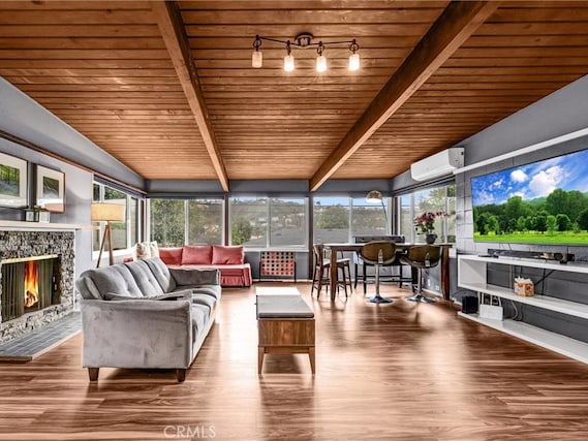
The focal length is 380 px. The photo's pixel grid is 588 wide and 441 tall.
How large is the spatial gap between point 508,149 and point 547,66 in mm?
1320

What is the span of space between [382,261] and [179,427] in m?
4.37

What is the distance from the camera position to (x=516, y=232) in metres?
4.27

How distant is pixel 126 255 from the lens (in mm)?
7228

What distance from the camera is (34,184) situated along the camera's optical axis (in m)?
4.13

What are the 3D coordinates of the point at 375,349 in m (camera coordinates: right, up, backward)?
(0.75, -1.19, -3.54)

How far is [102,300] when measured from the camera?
284cm

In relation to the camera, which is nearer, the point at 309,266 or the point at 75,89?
the point at 75,89

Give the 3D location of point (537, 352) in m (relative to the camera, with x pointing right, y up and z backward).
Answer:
(2.18, -1.19, -3.49)

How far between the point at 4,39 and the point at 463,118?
15.6ft

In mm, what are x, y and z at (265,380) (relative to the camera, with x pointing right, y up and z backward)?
(-216, -1184, -2805)

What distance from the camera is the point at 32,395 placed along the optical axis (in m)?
2.51

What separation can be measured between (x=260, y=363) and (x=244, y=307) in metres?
2.64

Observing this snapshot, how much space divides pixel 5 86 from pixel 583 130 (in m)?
5.26

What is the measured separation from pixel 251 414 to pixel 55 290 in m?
3.50

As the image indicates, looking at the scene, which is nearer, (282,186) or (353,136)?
(353,136)

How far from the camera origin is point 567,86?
372 cm

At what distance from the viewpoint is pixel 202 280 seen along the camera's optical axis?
16.0 feet

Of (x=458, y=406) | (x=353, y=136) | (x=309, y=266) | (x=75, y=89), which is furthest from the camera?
(x=309, y=266)

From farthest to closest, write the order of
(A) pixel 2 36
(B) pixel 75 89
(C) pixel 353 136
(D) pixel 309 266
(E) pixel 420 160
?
(D) pixel 309 266, (E) pixel 420 160, (C) pixel 353 136, (B) pixel 75 89, (A) pixel 2 36

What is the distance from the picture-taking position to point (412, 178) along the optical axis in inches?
283

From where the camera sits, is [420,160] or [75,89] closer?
[75,89]

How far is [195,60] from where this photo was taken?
3293 mm
